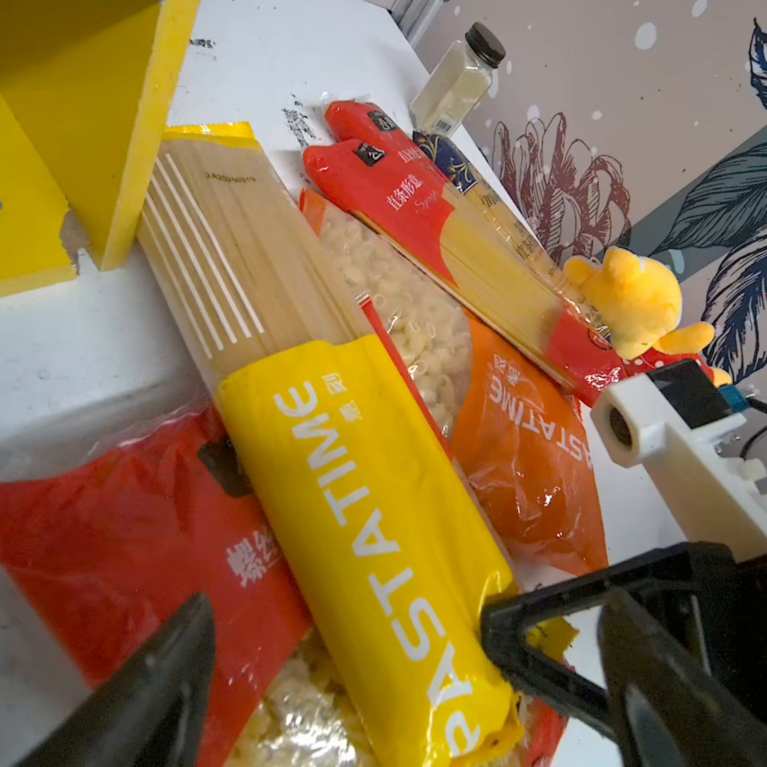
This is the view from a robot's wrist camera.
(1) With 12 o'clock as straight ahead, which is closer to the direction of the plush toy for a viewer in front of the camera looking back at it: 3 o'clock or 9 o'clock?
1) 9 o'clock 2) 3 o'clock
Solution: 1
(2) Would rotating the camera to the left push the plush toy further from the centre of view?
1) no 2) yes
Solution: 2
